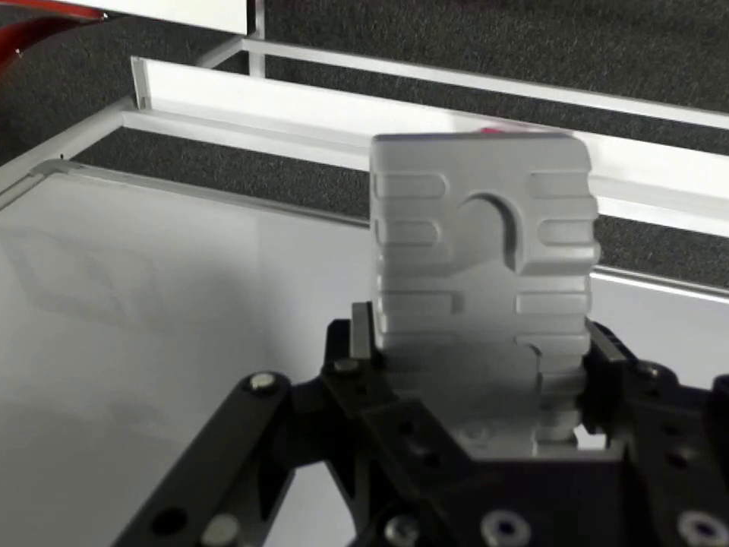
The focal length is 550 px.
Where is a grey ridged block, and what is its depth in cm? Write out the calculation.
Position in the image: (484, 206)
Edge pixels: (373, 297), (589, 293)
Apparent span = sqrt((589 - 373)^2 + (297 - 293)^2) = 216 px
Real span: about 5.1 cm
Depth = focal length * real span / apparent span = 550 * 5.1 / 216 = 13.0 cm
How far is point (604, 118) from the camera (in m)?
1.38
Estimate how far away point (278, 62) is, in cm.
153.0
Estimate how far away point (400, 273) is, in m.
0.13
